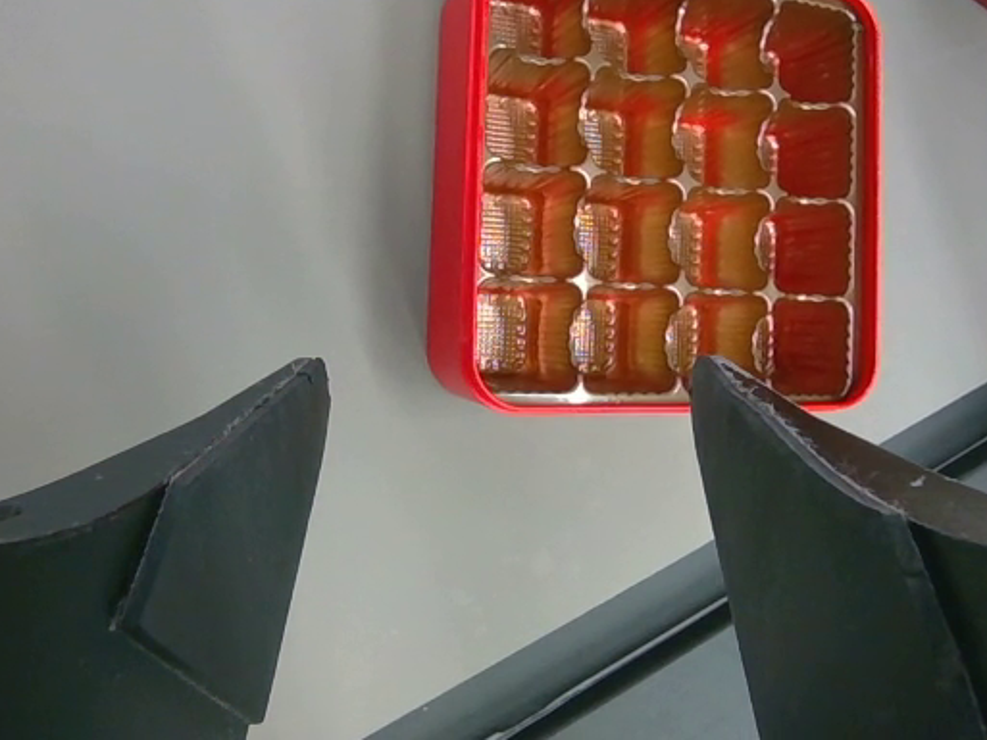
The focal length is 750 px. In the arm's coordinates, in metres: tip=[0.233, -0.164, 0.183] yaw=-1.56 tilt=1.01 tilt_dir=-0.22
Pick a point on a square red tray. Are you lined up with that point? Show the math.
Square red tray: at (455, 183)
Where the gripper would land if lowered vertically: (376, 365)
Gap right in the image ≈ 0.023 m
Gap up in the image ≈ 0.069 m
Image right, in the arm's axes = (cos(yaw), sin(yaw)) = (cos(-1.56), sin(-1.56)) = (0.011, -1.000)
Image up, in the arm's axes = (-sin(yaw), cos(yaw)) = (1.000, 0.011)
Move = gap right × image right + gap up × image up = 0.023 × (0.011, -1.000) + 0.069 × (1.000, 0.011) = (0.069, -0.022) m
Target = tip + move = (0.233, -0.164) + (0.069, -0.022) = (0.302, -0.186) m
Length of the move = √(0.069² + (-0.022)²) = 0.072 m
Lined up (within 0.02 m)? 0.072 ≥ 0.02, so no
